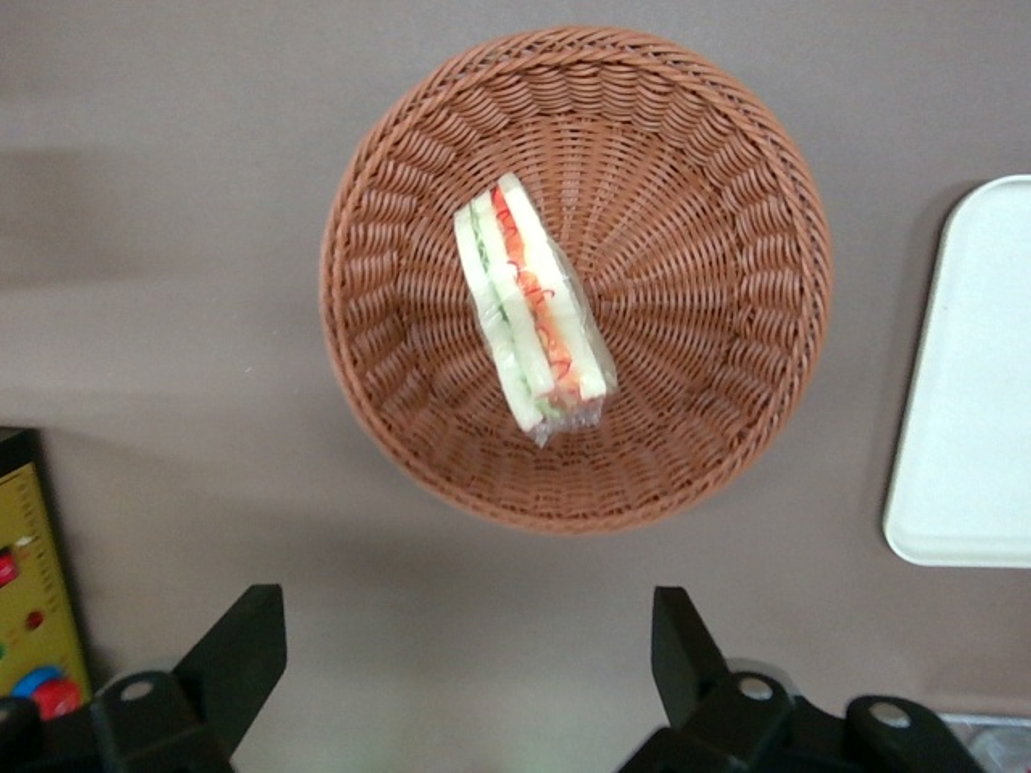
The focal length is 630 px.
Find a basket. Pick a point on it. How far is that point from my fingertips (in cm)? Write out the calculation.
Where the fingertips would meet: at (473, 595), depth ≈ 16.3 cm
Basket: at (709, 208), depth ≈ 37.6 cm
Forward = object depth - fingertip depth = 37.6 - 16.3 = 21.3 cm
Right of the fingertips ≈ 12.7 cm
Down from the fingertips ≈ -16.5 cm
Total distance = √(forward² + right² + down²) = √(21.3² + 12.7² + (-16.5)²) = 29.8 cm
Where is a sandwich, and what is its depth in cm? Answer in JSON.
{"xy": [532, 308], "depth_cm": 31.4}
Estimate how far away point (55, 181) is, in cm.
40.9
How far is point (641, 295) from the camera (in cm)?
39.4
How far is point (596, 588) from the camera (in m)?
0.48
